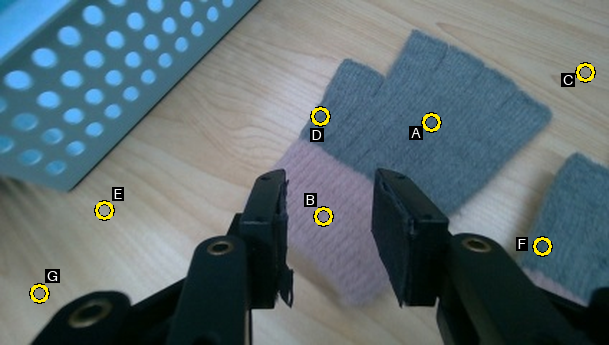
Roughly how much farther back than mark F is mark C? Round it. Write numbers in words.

four centimetres

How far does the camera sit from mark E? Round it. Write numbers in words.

nineteen centimetres

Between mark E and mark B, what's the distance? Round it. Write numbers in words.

thirteen centimetres

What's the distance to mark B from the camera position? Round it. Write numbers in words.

seventeen centimetres

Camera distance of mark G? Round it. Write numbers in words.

eighteen centimetres

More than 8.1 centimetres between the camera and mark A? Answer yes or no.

yes

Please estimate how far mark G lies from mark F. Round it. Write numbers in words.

twenty-six centimetres

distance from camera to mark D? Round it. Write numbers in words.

nineteen centimetres

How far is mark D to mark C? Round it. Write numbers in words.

sixteen centimetres

